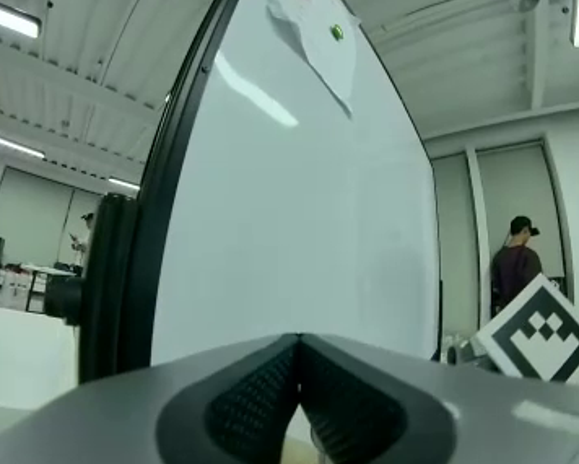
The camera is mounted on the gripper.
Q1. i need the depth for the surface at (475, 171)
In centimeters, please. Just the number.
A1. 200.3

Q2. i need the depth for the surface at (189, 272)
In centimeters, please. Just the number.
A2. 14.8

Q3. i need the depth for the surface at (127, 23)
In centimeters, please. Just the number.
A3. 136.6

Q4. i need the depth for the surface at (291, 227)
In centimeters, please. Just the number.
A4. 22.9

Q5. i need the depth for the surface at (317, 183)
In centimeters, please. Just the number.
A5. 26.7

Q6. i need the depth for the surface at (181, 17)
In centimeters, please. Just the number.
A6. 136.7

